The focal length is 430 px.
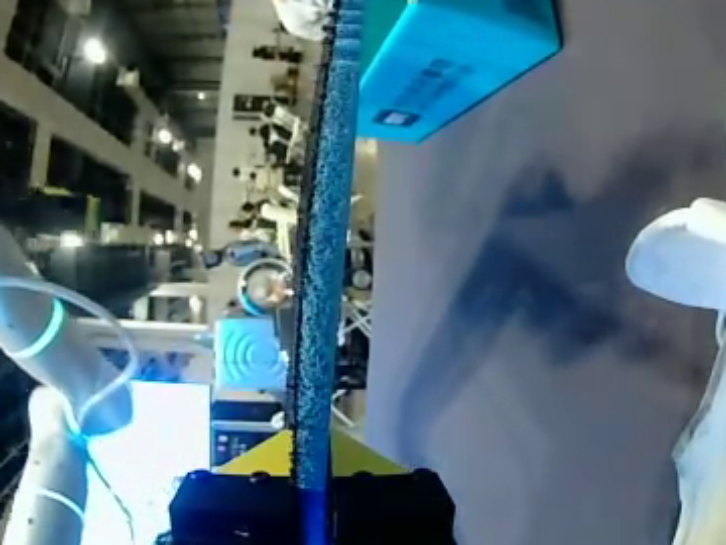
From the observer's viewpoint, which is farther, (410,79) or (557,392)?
(410,79)

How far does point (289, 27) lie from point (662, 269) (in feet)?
6.01

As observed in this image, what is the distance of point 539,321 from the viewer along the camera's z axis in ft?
1.18

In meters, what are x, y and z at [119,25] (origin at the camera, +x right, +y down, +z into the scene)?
(-4.610, -4.925, 6.284)

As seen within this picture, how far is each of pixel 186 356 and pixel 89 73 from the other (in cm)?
529.8

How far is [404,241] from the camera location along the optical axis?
71.3 centimetres

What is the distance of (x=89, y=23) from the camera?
5.33 m

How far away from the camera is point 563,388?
32.0 cm

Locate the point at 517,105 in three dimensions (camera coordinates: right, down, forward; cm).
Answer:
(16.0, -16.7, 38.8)

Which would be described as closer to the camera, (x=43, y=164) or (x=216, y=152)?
(x=43, y=164)

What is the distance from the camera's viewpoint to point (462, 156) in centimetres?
50.9

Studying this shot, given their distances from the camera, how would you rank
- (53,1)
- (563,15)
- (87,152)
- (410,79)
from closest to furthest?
1. (563,15)
2. (410,79)
3. (53,1)
4. (87,152)

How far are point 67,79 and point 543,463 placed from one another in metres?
7.71

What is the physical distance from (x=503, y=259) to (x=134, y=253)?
7543mm

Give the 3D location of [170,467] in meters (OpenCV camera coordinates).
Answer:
(-0.813, 0.850, 1.560)

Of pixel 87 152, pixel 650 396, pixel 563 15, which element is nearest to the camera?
pixel 650 396

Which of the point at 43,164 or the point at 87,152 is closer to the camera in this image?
the point at 43,164

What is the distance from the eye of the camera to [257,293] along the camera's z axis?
3170 mm

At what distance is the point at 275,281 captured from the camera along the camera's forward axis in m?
3.17

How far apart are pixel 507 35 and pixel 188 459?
6.049 feet

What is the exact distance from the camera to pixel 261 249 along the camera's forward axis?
10.784 feet

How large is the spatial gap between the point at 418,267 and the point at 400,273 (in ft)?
0.27

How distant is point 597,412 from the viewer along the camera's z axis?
0.907 feet
